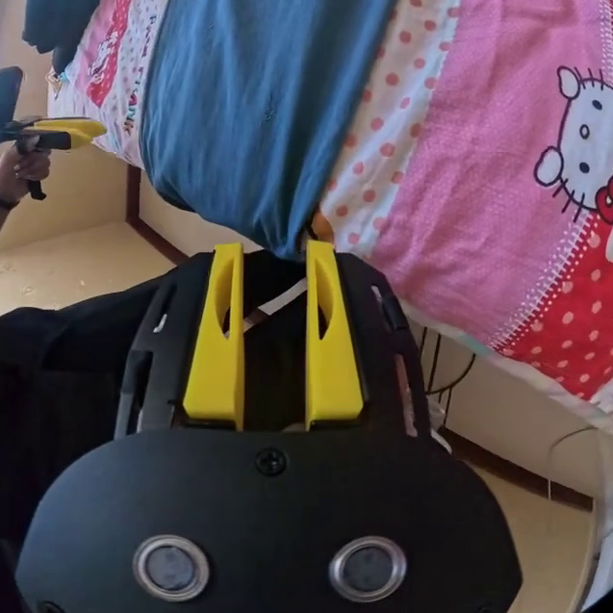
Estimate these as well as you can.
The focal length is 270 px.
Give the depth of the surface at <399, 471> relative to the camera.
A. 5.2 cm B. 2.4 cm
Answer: A
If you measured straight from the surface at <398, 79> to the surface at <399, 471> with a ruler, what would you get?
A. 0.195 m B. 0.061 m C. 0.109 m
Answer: A
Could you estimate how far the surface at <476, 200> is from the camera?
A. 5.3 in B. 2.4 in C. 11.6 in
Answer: A
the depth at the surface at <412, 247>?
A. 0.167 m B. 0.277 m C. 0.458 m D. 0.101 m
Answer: A
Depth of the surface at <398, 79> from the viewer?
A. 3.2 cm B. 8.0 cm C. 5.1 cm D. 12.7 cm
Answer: D
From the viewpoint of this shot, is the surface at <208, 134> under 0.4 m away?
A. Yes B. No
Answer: A
